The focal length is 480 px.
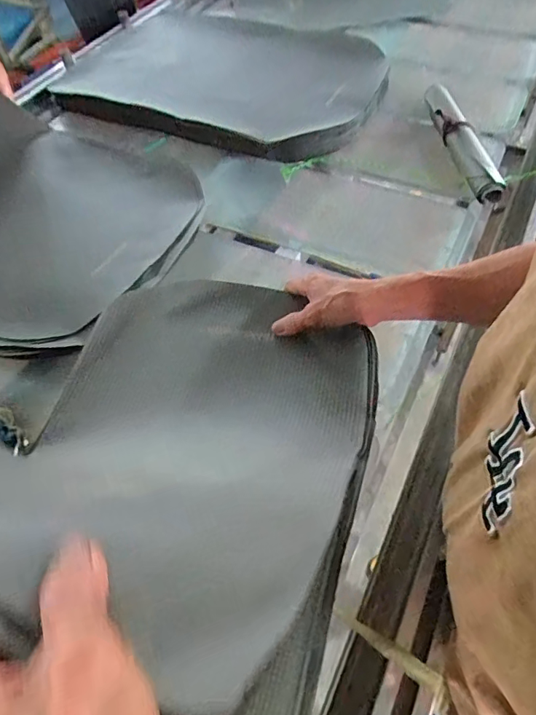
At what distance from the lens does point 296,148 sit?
0.83 metres

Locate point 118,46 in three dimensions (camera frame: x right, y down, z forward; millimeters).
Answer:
(-318, -659, 1021)

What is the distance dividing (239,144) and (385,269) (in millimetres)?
379

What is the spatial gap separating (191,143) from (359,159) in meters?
0.31

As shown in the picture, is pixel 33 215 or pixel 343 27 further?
pixel 343 27

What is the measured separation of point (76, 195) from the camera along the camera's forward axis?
900 millimetres

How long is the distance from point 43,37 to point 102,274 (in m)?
1.93

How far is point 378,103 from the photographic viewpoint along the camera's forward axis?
2.907 ft

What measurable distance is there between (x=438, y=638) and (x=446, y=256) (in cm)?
50.6

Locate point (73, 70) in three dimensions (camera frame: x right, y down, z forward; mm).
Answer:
(-402, -592, 992)

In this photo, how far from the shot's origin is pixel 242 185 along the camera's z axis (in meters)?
0.83

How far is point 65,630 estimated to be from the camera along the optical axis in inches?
6.59

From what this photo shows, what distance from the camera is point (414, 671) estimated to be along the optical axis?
407 millimetres

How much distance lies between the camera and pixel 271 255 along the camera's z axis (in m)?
0.73

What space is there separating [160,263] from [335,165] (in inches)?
14.13

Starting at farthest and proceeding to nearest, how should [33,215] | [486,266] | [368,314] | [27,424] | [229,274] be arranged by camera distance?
[33,215], [229,274], [27,424], [368,314], [486,266]

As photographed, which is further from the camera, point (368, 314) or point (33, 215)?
point (33, 215)

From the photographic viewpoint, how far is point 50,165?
35.16 inches

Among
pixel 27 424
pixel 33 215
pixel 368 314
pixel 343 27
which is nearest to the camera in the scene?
pixel 368 314

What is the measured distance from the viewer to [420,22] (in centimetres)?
109.5

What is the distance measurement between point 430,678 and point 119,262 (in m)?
0.62

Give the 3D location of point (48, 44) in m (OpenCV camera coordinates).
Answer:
(-0.969, -1.384, 2.123)
